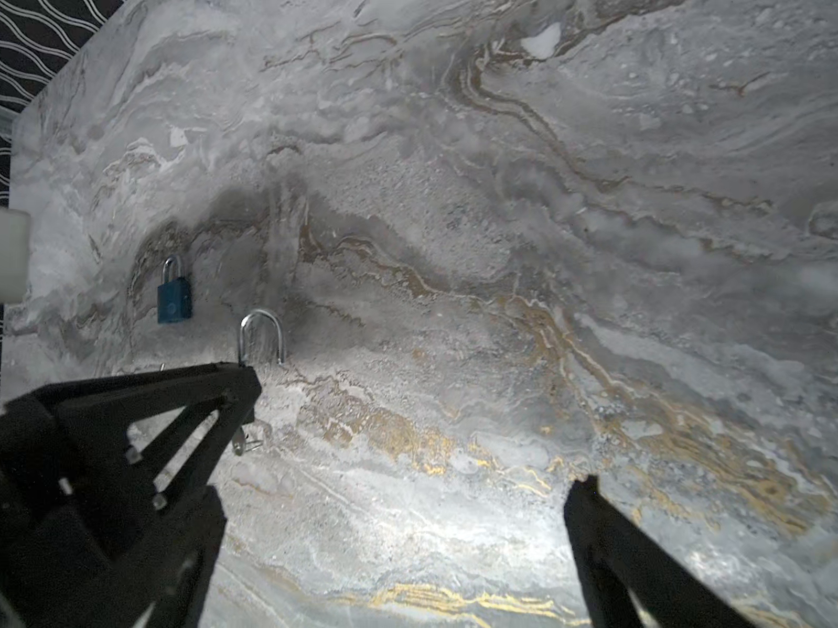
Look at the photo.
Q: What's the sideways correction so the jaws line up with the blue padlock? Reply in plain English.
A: 0.204 m to the left, more or less.
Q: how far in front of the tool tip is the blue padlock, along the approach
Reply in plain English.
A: Still 0.241 m.
